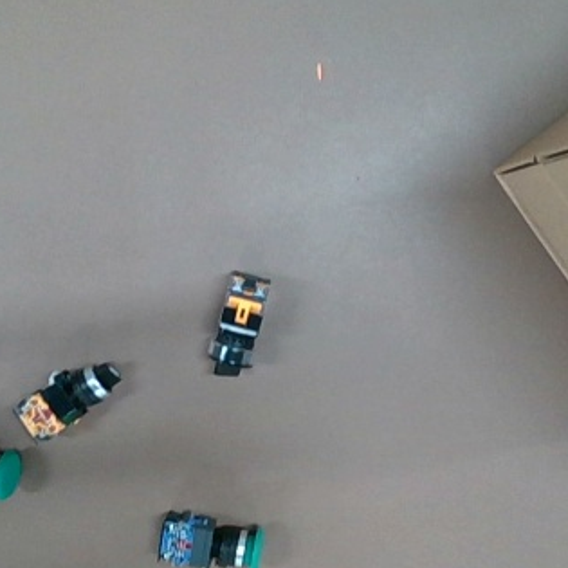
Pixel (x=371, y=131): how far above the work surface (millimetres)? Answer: 0
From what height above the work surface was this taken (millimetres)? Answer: 532
